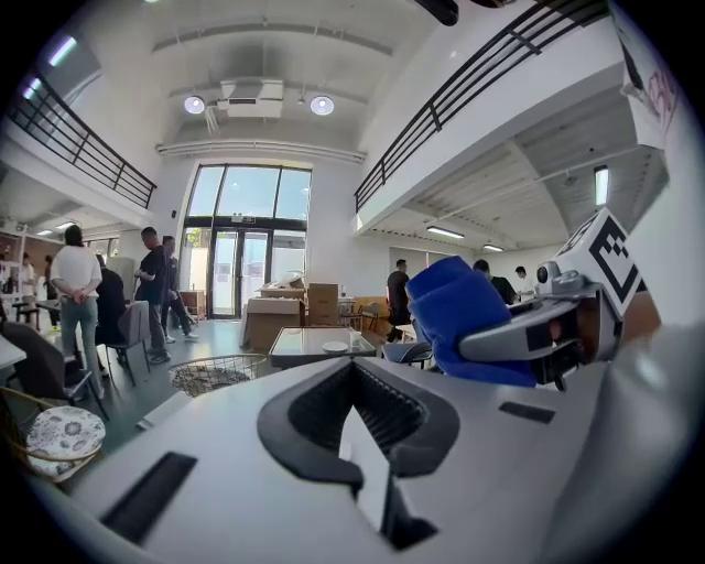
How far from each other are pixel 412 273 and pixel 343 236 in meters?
2.58

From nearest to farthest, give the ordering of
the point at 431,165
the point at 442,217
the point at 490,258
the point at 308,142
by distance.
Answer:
the point at 431,165 < the point at 442,217 < the point at 308,142 < the point at 490,258

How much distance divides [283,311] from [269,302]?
0.868 ft

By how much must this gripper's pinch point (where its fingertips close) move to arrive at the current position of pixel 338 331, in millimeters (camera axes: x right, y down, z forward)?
(-116, 404, 1330)

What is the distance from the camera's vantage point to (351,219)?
4649 millimetres

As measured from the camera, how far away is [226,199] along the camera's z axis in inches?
152.66

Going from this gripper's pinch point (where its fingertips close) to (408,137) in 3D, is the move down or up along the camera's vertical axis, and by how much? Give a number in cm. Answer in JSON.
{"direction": "up", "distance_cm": 258.3}

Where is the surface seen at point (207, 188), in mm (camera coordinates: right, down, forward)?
(-4220, -2681, 3653)

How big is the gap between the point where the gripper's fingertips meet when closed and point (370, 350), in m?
0.95

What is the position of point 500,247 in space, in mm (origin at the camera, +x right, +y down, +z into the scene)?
(5049, -1092, 4465)

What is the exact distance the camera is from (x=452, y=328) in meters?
0.14

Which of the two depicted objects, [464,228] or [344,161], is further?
[344,161]

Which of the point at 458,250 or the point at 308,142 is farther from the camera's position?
the point at 458,250

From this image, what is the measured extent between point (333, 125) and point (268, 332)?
5.76m

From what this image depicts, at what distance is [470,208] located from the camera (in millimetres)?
2892

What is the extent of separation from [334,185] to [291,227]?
176.1cm

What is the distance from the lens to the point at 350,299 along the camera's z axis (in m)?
4.00

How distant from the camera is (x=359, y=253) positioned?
15.426 feet

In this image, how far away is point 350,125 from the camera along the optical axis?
3951 millimetres

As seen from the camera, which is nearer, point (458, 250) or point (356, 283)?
point (356, 283)

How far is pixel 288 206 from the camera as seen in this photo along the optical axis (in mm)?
4453

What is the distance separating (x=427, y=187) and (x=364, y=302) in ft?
10.31

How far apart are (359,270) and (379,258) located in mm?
739

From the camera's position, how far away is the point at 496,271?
4843 millimetres

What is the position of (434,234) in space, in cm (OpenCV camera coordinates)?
(263.0, -143.5, 483.0)

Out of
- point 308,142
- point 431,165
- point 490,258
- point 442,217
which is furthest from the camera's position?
point 490,258

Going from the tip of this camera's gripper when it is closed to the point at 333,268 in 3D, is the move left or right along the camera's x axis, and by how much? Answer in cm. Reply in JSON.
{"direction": "left", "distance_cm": 48.5}
